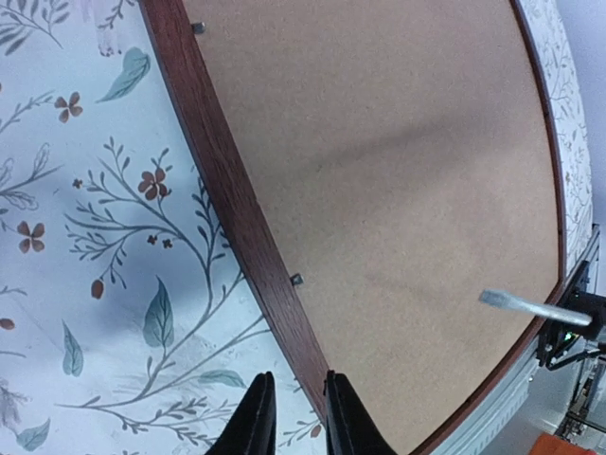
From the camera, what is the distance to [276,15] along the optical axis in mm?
129

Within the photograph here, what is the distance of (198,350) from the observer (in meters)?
0.14

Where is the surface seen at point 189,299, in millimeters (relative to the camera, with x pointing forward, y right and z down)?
(132, -48, 33)

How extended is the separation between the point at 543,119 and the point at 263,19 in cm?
29.3

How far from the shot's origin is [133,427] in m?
0.12

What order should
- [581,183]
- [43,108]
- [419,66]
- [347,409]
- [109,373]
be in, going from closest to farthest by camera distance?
[347,409] → [43,108] → [109,373] → [419,66] → [581,183]

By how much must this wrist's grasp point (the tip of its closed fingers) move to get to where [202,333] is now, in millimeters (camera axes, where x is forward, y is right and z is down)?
(42, -45, -2)

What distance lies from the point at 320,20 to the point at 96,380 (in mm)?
202

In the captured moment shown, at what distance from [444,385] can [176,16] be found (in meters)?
0.28

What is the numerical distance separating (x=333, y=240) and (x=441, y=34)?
15.7 cm

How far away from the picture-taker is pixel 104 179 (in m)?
0.11

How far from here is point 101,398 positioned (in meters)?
0.12

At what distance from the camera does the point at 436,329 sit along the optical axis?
0.645 ft

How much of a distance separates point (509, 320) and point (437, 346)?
111mm

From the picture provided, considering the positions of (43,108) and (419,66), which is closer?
(43,108)

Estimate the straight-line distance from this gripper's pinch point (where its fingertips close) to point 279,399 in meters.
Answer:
0.08

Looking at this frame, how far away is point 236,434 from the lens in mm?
61

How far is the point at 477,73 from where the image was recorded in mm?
196

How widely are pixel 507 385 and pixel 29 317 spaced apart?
0.42 meters

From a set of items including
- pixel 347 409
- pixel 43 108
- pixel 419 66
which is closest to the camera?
pixel 347 409

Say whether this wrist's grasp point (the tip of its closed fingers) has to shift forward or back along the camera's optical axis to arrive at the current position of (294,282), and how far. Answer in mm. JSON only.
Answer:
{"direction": "forward", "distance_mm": 51}

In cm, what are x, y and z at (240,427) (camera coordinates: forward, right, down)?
(6.3, -1.4, 4.7)

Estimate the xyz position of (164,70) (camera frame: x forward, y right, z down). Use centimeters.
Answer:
(11.0, -5.4, -6.0)

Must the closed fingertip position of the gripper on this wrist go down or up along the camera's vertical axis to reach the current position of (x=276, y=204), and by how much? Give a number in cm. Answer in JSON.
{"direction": "up", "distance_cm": 6.0}

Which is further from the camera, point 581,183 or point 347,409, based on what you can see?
point 581,183

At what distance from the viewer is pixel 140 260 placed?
0.12m

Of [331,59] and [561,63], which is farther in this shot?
[561,63]
